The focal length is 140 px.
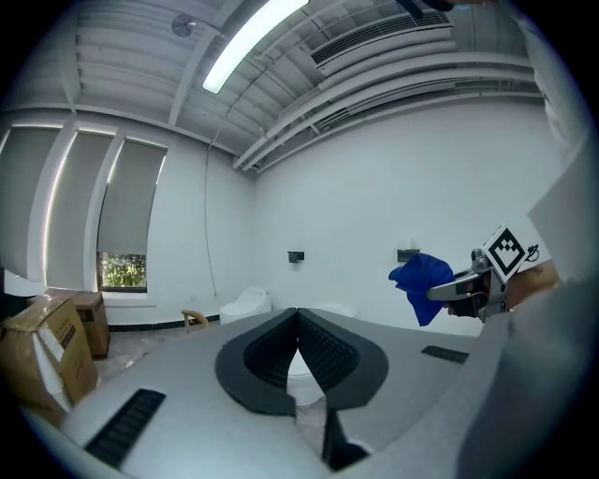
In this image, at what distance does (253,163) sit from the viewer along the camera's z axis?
200.2 cm

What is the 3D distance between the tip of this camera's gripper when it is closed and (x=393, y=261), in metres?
1.175

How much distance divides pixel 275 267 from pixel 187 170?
1840 millimetres

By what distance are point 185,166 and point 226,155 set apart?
0.707m

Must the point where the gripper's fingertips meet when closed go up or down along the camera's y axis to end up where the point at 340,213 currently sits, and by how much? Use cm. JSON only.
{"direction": "up", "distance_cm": 30.9}

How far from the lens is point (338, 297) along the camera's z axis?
126.9 centimetres

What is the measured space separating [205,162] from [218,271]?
1.645 meters

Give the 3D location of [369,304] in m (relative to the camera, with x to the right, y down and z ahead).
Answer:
(0.622, 0.558, 1.079)

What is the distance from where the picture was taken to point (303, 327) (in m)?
0.096

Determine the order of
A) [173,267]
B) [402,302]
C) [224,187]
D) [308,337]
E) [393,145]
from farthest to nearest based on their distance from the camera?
[224,187] > [173,267] > [393,145] > [402,302] > [308,337]

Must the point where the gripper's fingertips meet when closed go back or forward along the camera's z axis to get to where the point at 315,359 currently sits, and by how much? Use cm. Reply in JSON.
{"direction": "back", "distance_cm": 3.1}

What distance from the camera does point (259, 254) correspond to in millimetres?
2087

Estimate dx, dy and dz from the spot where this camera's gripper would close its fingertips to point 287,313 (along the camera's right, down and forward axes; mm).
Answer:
(-15, 2, -11)

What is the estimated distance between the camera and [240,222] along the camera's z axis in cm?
212.7

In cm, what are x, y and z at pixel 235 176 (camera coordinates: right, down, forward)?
(-101.3, -104.9, 210.3)

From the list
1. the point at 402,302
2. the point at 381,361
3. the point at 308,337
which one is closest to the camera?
the point at 381,361

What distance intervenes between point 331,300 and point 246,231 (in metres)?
1.635

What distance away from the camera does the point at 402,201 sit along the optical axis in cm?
97.2

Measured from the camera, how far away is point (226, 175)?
2.001 meters

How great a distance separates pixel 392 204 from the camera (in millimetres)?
1025

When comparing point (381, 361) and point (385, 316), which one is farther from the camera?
point (385, 316)

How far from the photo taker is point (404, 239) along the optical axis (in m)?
0.948

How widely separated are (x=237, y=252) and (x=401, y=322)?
2.167 metres

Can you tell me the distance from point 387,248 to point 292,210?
3.776ft

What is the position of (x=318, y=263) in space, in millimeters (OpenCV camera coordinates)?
(224, 244, 1444)

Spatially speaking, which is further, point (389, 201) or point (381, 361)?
point (389, 201)
